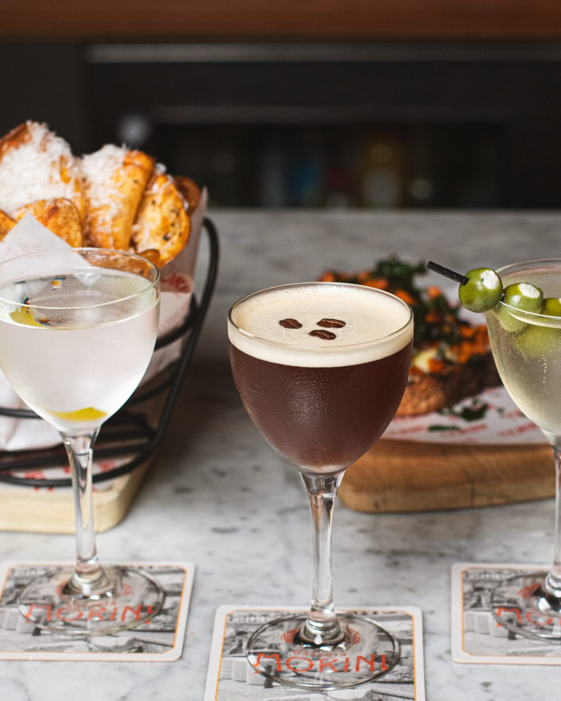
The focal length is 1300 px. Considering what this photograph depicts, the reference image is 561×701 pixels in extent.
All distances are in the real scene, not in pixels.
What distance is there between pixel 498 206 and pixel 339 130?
408mm

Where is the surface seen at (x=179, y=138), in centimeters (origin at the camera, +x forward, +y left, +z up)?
(296, 23, 48)

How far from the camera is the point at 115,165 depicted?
39.9 inches

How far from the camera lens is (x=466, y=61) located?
2771 millimetres

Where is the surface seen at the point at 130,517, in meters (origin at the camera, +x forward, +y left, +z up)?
(1.03, 0.12, -0.13)

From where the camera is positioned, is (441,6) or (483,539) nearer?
(483,539)

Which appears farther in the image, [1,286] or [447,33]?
[447,33]

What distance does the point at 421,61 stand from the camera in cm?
278

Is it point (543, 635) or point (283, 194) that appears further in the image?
point (283, 194)

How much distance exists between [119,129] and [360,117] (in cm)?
53

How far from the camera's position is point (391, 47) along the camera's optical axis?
9.15 ft

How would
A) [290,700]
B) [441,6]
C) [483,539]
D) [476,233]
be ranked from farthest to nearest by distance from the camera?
[441,6] > [476,233] > [483,539] > [290,700]

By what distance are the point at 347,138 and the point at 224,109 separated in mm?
327

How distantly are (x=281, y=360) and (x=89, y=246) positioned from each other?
12.2 inches

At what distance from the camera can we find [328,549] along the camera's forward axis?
82 cm

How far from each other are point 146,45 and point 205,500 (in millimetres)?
1952

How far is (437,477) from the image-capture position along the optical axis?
1029mm

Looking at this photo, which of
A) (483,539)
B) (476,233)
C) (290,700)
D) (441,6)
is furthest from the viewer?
(441,6)

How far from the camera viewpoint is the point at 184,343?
1.10m

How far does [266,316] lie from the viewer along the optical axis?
2.69ft

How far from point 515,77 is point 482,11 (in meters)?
0.16

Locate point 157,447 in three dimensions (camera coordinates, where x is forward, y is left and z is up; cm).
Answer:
(105, 10, -8)

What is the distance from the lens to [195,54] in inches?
111
